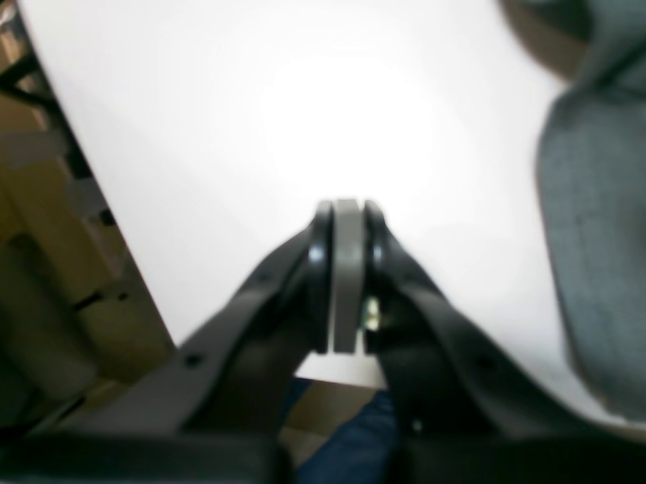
What's the range from the camera to the point at [479, 112]? Answer in a sentence.
The point at [479, 112] appears at a camera distance of 4.3 in.
farther from camera: the point at [196, 130] or the point at [443, 313]? Answer in a sentence.
When the point at [196, 130] and the point at [443, 313] are compared by camera distance, the farther is the point at [196, 130].
If you stretched a string from the point at [443, 313] straight to the point at [389, 87], how long would it be? Answer in a sentence.
As the crow flies, the point at [443, 313] to the point at [389, 87] is 3.2 in.
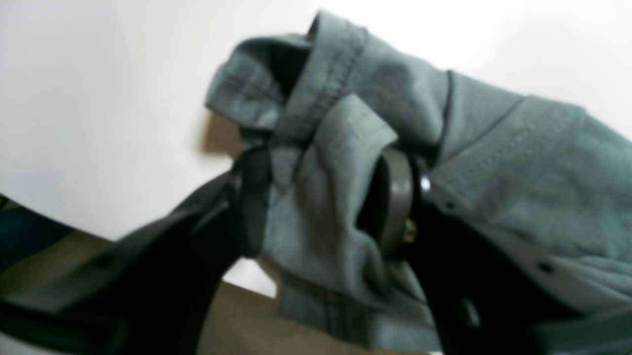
What's the range from the camera to the table located at [98, 98]? Answer in a sentence.
The table located at [98, 98] appears at a camera distance of 4.5 in.
If you stretched a string from the table located at [98, 98] straight to the point at [588, 27], how long would it be? Answer in a sentence.
As the crow flies, the table located at [98, 98] to the point at [588, 27] is 8.5 in.
